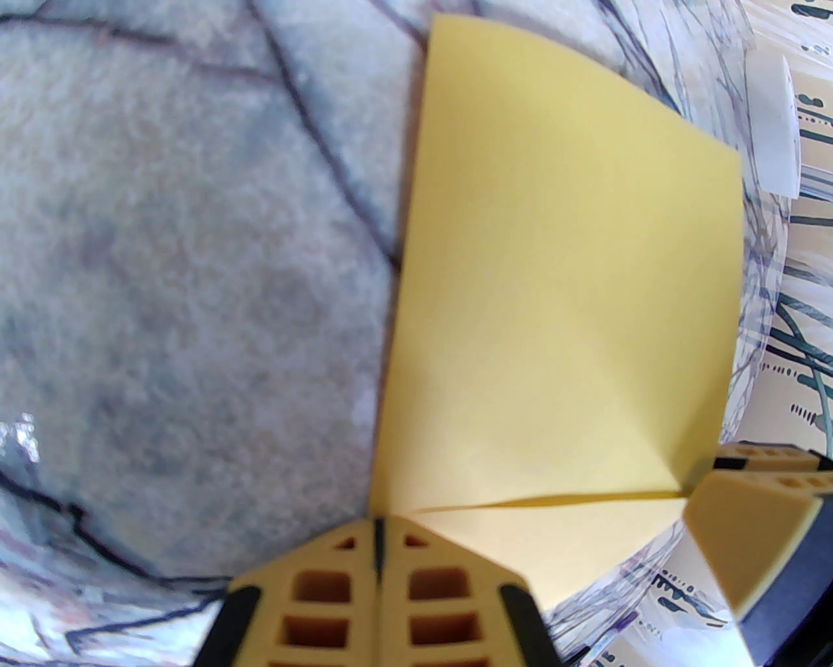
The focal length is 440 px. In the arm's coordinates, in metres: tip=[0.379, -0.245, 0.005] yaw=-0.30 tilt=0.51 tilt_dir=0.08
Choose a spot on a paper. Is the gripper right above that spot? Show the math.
Paper: pixel (559, 272)
Where the gripper would land: (354, 521)
Gap right in the picture ≈ 0.041 m
Gap up in the picture ≈ 0.056 m
Picture right, in the arm's axes = (cos(yaw), sin(yaw)) = (cos(-0.30), sin(-0.30)) = (0.955, -0.296)
Picture up, in the arm's axes = (-sin(yaw), cos(yaw)) = (0.296, 0.955)
Move = gap right * picture right + gap up * picture up = 0.041 * (0.955, -0.296) + 0.056 * (0.296, 0.955) = (0.056, 0.041) m
Target = tip + move = (0.379, -0.245) + (0.056, 0.041) = (0.435, -0.204) m
Distance to move = sqrt(0.056^2 + 0.041^2) = 0.069 m
Lined up (within 0.02 m)? 0.069 >= 0.02, so no
